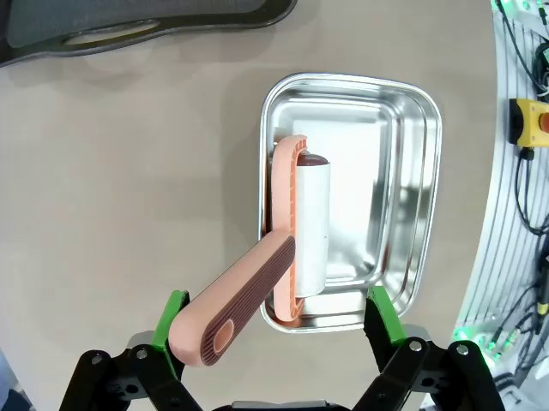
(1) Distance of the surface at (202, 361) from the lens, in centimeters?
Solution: Approximately 10.1 centimeters
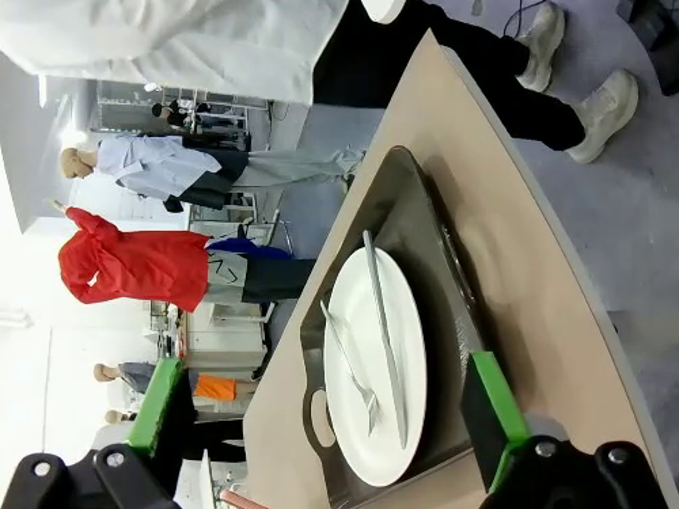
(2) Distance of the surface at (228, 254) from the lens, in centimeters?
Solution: Approximately 258.6 centimeters
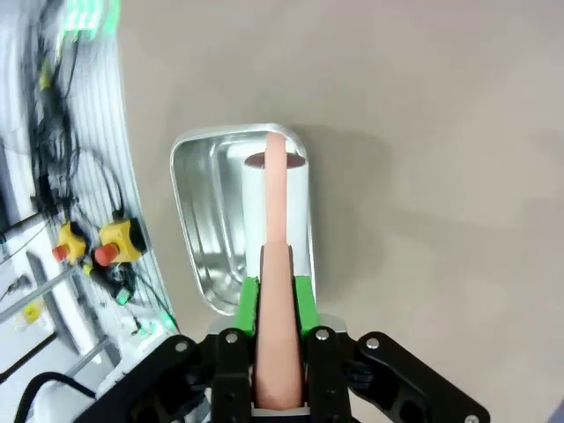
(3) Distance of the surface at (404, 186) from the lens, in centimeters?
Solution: Approximately 27.1 centimeters
